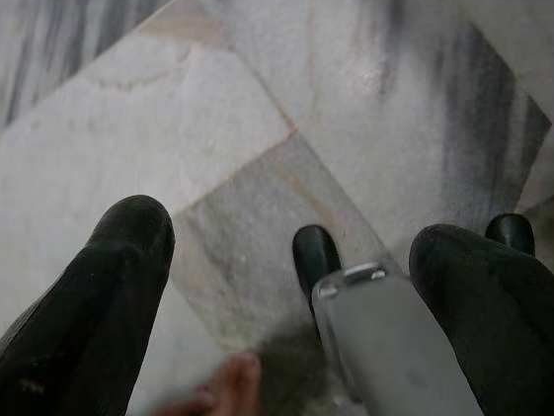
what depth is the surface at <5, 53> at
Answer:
68.0 centimeters
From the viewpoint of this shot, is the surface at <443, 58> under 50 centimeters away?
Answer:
nope
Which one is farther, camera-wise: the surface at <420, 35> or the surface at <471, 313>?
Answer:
the surface at <420, 35>
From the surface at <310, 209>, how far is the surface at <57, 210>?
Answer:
43.0 centimeters
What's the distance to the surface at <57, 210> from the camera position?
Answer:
67.7 centimeters
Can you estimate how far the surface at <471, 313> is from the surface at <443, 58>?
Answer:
64.8 centimeters
